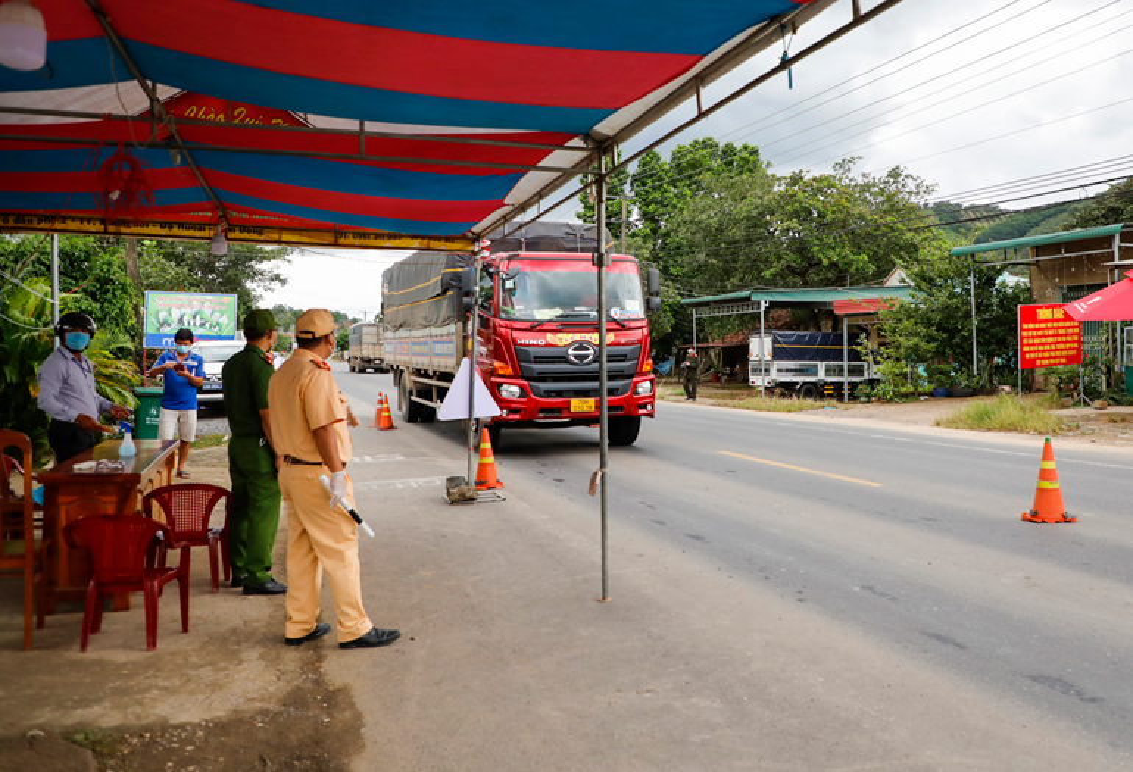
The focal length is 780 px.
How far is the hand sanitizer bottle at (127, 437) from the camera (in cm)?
539.3
